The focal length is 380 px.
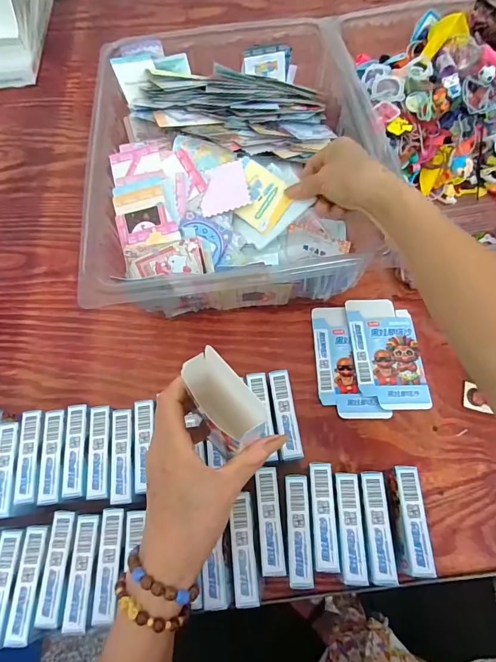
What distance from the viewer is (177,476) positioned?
26.6cm

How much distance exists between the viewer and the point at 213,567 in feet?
1.127

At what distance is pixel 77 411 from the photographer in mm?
412

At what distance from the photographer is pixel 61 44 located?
0.802m

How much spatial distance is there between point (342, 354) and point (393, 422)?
9.9 cm

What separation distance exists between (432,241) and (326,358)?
0.214 meters

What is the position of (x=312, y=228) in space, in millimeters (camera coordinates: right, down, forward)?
(83, -133, 494)

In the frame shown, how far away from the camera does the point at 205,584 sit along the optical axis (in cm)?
33.8

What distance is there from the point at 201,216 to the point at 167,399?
0.843 ft

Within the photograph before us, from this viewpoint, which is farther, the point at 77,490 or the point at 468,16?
the point at 468,16

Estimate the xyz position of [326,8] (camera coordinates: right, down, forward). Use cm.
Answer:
(16.5, -67.5, 80.1)

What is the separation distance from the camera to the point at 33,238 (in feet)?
1.926

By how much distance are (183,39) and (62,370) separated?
20.05 inches

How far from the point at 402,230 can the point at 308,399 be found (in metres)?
0.230

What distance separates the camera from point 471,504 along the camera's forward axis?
0.411 m

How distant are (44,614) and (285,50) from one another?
30.09 inches

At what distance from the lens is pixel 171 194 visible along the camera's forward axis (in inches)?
18.50

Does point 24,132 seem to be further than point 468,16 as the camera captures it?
Yes

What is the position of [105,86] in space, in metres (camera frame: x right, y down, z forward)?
(-0.202, -0.348, 0.545)

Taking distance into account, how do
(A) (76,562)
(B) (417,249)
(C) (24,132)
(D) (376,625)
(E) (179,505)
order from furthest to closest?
(C) (24,132), (D) (376,625), (A) (76,562), (B) (417,249), (E) (179,505)

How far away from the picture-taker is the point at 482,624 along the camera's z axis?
47.1 centimetres

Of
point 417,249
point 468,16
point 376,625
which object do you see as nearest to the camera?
point 417,249

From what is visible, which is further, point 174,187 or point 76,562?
point 174,187
